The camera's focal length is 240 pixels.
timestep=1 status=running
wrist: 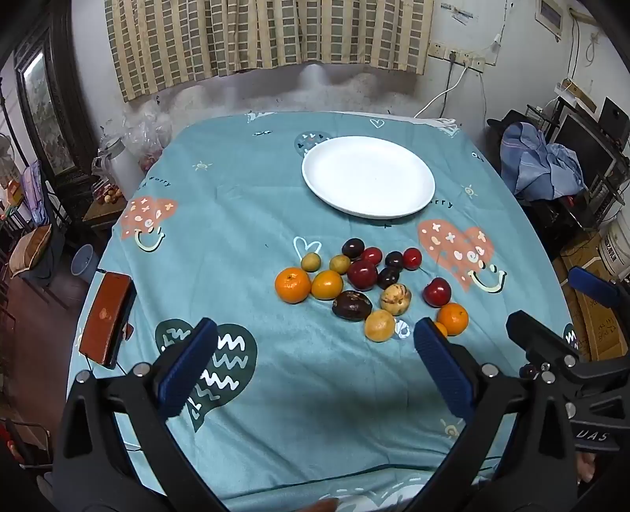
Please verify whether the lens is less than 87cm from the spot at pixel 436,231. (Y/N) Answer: Y.
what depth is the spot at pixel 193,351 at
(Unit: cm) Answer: 8.3cm.
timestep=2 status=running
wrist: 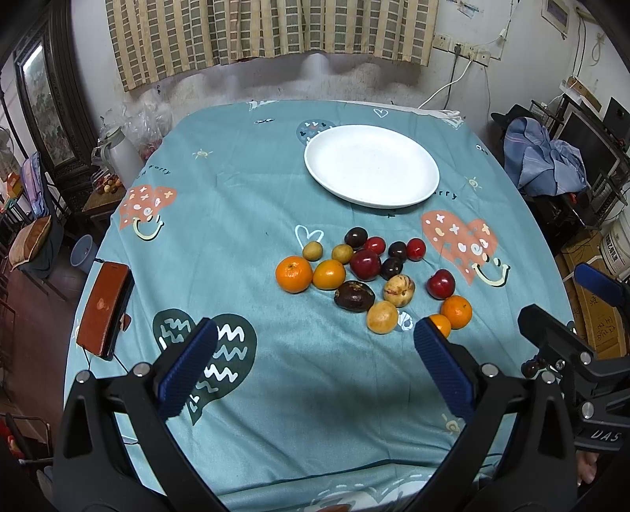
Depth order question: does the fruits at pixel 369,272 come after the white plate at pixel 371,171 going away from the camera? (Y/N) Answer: N.
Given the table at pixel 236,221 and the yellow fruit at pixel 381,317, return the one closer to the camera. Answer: The yellow fruit.
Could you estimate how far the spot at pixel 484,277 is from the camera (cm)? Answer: 30.7cm.
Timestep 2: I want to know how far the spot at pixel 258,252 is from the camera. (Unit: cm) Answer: 33.8cm.
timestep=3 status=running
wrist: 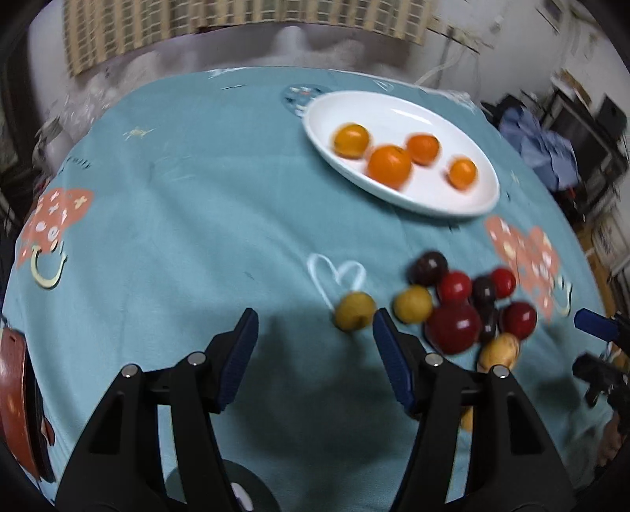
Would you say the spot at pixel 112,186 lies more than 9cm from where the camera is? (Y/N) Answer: Y.
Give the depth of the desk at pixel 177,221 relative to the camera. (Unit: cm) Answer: 17.9cm.
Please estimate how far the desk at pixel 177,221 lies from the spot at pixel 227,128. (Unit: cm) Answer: 14.9cm.
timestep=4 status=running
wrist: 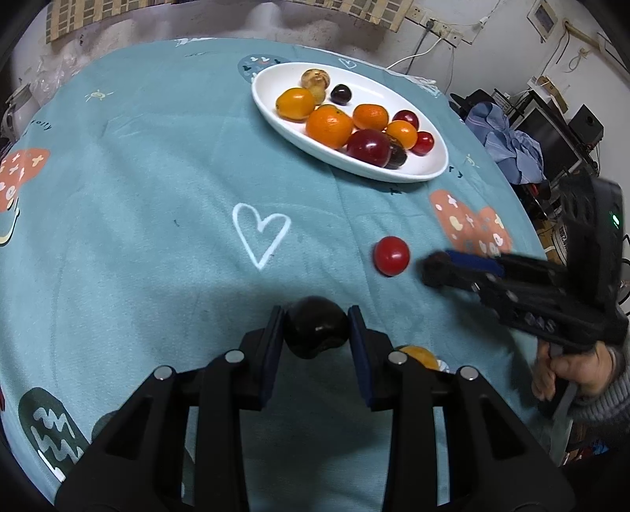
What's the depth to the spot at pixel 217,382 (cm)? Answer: 6.2cm.
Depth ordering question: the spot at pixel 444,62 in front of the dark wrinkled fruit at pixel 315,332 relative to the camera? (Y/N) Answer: N.
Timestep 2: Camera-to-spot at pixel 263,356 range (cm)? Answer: 25.6cm.
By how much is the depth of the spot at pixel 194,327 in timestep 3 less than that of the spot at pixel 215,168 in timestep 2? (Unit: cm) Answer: 29.9cm.
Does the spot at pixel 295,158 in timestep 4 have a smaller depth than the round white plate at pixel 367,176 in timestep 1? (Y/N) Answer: Y.
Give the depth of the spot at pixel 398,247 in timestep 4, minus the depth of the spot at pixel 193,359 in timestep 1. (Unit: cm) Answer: 9.0cm.
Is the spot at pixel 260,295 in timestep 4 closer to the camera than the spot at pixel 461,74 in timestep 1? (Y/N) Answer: Y.
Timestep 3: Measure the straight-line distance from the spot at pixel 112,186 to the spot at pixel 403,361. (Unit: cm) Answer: 29.9cm.
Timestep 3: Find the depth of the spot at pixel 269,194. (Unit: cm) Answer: 20.8cm.
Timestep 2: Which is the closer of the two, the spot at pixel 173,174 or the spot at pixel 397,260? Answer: The spot at pixel 397,260.
